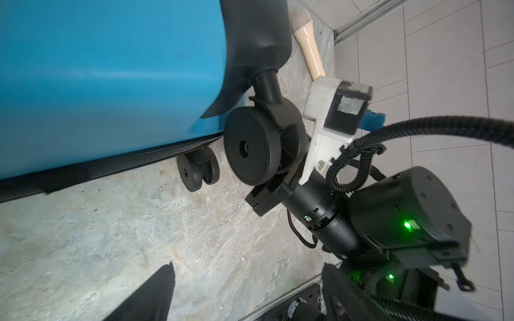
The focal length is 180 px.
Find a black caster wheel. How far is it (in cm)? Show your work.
Pixel: (250, 136)
Opposite edges: (248, 107), (256, 185)
Size in pixels = sqrt((256 - 248)^2 + (185 - 107)^2) = 78 px
Physical size: about 5.6 cm
Depth = focal length * physical size / size in pixels = 180 * 5.6 / 78 = 12.9 cm
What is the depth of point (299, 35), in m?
0.470
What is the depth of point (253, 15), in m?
0.095
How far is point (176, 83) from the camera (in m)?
0.073
